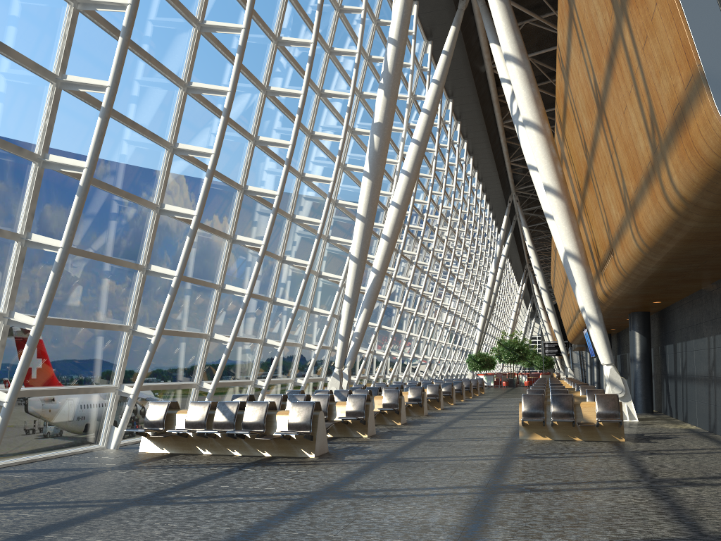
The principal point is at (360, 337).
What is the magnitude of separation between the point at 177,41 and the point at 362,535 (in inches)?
368

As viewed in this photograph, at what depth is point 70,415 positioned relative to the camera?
1033 centimetres

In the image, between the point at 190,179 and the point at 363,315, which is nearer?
the point at 190,179

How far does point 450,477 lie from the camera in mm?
7803

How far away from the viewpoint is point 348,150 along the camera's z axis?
19173mm

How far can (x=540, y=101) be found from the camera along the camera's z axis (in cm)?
1528

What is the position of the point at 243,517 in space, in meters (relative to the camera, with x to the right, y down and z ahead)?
(-1.10, 1.68, 5.81)

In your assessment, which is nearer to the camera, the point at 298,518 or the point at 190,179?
the point at 298,518

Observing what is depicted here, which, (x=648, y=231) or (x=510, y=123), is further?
(x=510, y=123)

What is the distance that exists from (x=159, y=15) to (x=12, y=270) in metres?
4.88

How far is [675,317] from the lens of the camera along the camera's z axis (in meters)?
16.1

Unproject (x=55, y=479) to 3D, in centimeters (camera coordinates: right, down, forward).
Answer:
(-395, 183, 803)

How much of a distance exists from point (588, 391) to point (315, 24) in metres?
10.3

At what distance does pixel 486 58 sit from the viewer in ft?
86.3

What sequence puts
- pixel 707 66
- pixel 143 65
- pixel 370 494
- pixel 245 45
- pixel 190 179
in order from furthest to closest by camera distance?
1. pixel 190 179
2. pixel 245 45
3. pixel 143 65
4. pixel 370 494
5. pixel 707 66

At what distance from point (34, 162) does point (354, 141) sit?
12.3 meters

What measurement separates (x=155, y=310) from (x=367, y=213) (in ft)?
23.3

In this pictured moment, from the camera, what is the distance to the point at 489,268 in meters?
57.5

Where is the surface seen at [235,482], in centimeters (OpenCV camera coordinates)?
(-154, 178, 763)

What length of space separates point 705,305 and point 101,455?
12157mm

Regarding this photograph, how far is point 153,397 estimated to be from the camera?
12.4m

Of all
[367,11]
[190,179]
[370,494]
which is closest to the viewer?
[370,494]

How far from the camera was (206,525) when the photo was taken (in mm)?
5504
